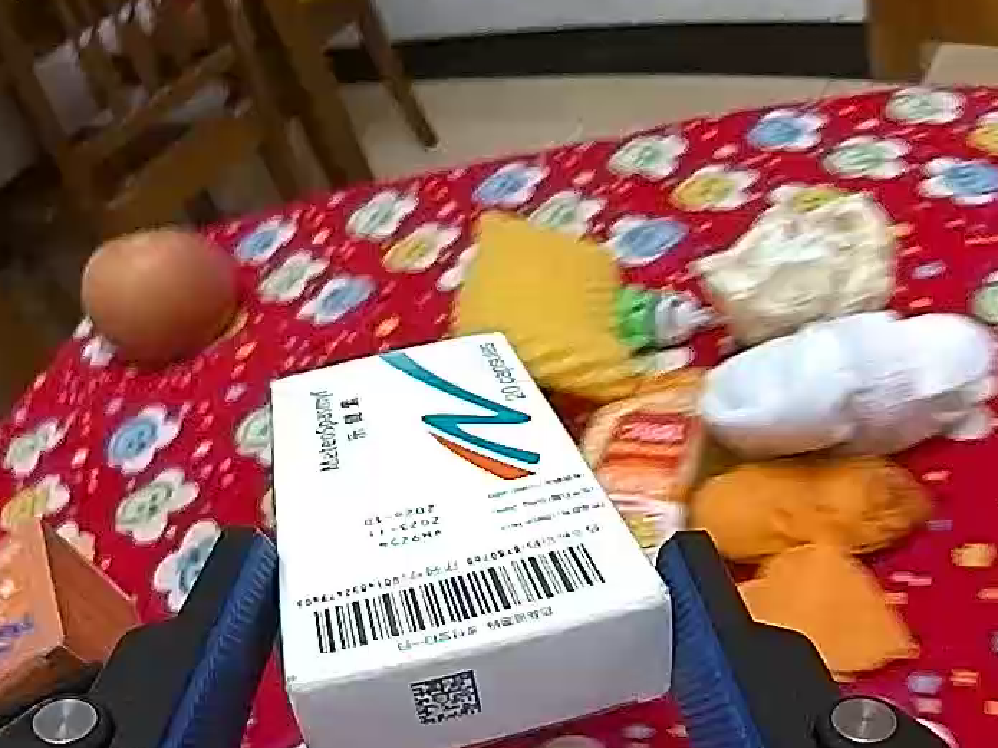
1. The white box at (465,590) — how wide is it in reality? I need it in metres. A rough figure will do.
0.05 m
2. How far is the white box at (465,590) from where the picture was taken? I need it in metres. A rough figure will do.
0.11 m
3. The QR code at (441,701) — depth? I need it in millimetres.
100 mm
